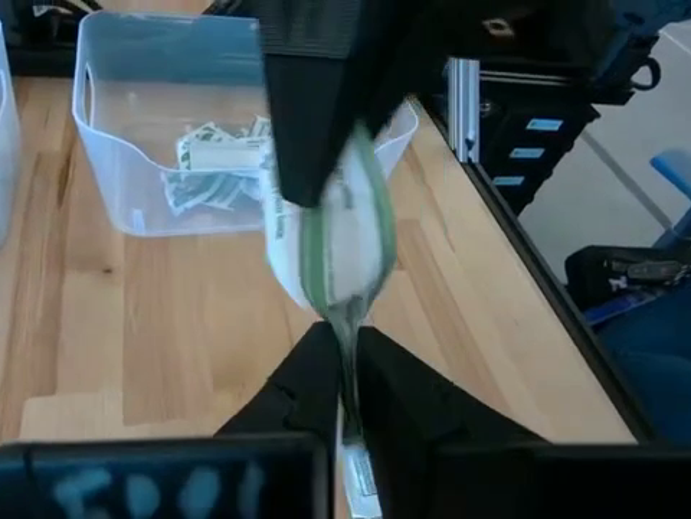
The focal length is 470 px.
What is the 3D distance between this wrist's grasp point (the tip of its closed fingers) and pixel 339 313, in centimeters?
1.1

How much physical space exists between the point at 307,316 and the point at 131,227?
120 millimetres

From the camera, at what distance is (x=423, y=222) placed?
35.5 centimetres

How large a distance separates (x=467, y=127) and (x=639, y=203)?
1.92m

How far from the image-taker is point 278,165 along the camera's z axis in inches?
4.57

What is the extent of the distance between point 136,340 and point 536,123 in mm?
488

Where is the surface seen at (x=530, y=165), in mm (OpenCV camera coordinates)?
(225, -116, 590)

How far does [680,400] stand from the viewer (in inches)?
17.36

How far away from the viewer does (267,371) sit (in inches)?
9.64

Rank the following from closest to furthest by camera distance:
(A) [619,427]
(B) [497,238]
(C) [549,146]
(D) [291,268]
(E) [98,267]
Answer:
1. (D) [291,268]
2. (E) [98,267]
3. (A) [619,427]
4. (B) [497,238]
5. (C) [549,146]

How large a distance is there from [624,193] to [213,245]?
2135 millimetres

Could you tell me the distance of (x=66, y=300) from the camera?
0.789 ft

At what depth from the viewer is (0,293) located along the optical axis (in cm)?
23.3

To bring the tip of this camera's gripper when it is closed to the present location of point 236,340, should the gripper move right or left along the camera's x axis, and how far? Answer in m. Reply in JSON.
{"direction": "left", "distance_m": 0.061}

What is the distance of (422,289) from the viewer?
310 mm

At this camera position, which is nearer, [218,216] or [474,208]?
[218,216]

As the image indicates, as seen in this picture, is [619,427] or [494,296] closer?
[619,427]

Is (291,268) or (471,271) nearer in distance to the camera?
(291,268)

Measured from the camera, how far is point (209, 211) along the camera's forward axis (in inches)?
11.48

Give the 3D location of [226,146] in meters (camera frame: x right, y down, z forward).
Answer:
(-0.086, -0.081, 0.330)

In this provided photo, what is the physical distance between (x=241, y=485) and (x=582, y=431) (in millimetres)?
285

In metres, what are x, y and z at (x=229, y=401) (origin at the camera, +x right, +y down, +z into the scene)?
(-0.058, 0.071, 0.229)

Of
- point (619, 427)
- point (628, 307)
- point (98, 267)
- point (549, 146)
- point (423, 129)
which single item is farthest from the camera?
point (628, 307)

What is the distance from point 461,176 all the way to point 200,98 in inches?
9.06

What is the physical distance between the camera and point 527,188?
62.2cm

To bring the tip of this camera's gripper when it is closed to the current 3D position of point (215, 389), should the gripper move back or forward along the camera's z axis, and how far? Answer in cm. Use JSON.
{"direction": "forward", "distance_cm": 12.1}

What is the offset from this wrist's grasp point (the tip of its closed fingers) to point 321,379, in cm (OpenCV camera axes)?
(-0.5, 0.0, -3.3)
